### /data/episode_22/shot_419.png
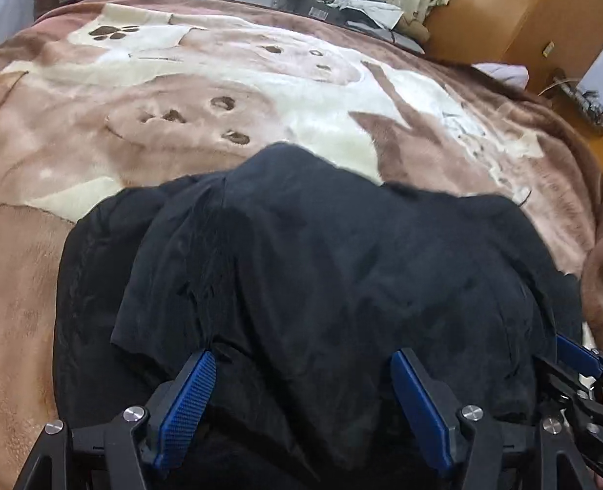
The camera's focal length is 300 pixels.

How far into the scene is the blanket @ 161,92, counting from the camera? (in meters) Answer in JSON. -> {"answer_m": 0.335}
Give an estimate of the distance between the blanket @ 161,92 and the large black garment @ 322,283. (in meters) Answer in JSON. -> {"answer_m": 0.362}
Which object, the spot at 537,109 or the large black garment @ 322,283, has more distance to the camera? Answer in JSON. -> {"answer": "spot at 537,109"}
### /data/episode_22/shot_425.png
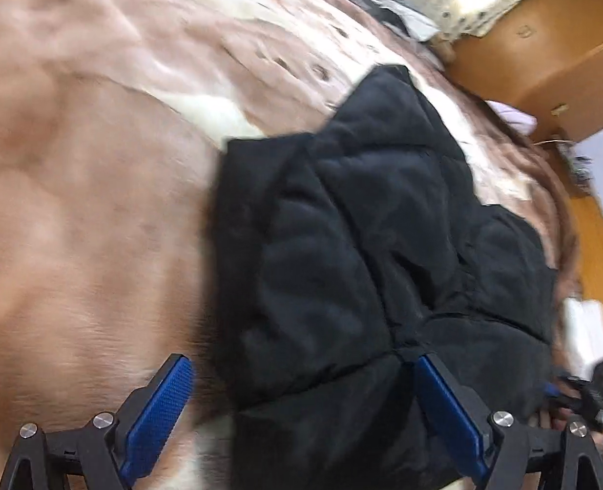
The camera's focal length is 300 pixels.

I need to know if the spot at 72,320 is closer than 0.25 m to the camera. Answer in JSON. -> {"answer": true}
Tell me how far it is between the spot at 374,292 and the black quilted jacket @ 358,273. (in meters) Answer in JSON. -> {"answer_m": 0.012}
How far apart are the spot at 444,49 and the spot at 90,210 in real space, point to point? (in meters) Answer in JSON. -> {"answer_m": 1.866}
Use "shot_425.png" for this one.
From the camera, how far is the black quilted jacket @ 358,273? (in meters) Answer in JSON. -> {"answer_m": 0.126}
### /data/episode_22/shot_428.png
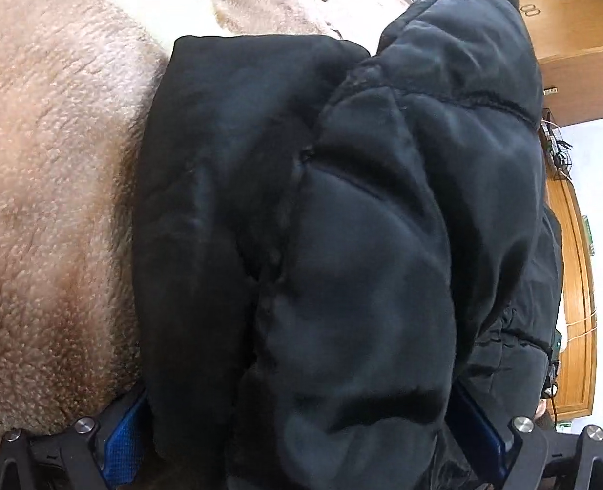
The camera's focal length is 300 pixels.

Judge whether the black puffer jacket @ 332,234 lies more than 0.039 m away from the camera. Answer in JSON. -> {"answer": true}
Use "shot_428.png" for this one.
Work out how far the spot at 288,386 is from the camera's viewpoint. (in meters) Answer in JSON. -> {"answer_m": 0.058}
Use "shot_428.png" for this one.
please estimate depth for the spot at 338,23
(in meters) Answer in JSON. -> {"answer_m": 0.241}
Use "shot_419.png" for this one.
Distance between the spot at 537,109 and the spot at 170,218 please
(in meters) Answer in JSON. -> {"answer_m": 1.211}
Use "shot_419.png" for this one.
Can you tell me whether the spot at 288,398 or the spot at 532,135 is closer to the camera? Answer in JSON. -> {"answer": "spot at 288,398"}
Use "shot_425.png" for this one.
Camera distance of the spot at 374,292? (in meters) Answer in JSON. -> {"answer_m": 0.128}
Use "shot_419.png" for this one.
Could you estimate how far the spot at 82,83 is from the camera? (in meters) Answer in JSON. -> {"answer_m": 0.306}
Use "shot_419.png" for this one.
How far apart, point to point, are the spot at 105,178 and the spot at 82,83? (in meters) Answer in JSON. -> {"answer_m": 0.239}
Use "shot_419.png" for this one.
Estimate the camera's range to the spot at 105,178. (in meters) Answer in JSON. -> {"answer_m": 0.231}
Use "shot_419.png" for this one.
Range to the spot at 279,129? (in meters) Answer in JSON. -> {"answer_m": 0.363}
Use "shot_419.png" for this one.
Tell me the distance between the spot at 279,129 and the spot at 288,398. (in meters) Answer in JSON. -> {"answer_m": 0.330}
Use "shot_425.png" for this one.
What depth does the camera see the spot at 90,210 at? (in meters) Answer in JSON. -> {"answer_m": 0.127}
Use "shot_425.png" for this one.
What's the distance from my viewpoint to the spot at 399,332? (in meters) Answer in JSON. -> {"answer_m": 0.128}
